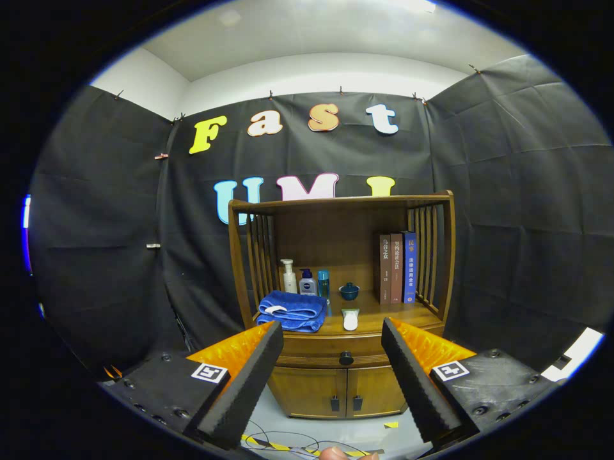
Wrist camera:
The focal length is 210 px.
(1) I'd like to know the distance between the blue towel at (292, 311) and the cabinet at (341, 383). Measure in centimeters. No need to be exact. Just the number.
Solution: 31
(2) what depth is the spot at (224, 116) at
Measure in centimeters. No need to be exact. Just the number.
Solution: 125
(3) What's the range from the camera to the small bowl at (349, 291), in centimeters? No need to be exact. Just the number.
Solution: 68
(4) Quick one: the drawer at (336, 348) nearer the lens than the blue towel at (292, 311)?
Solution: yes
